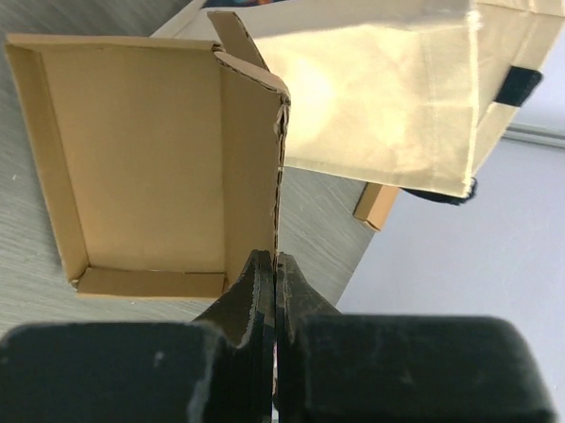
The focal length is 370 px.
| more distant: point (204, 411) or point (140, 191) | point (140, 191) |
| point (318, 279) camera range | 68.7 centimetres |
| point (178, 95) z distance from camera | 25.7 centimetres |
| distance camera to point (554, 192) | 71.1 centimetres |
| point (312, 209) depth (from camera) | 59.5 centimetres |
